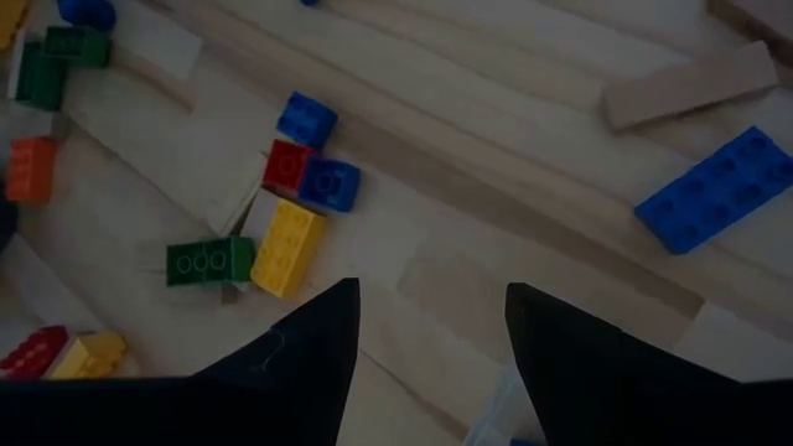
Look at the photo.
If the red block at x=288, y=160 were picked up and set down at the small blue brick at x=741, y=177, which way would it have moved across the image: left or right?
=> right
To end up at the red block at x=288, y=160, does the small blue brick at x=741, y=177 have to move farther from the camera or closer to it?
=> farther
